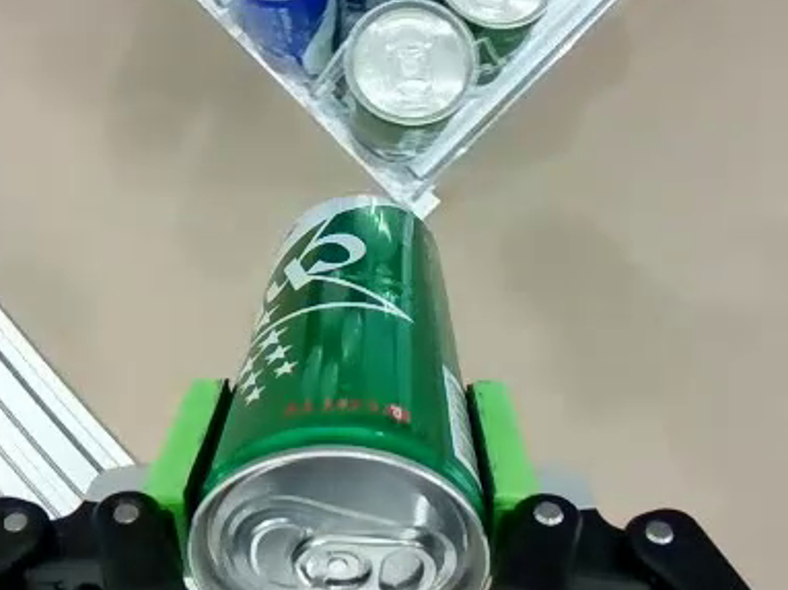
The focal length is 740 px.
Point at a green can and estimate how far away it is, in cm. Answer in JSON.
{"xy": [344, 344], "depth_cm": 12.6}
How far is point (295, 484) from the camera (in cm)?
10.1
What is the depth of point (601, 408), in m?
0.412
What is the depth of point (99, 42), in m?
0.437
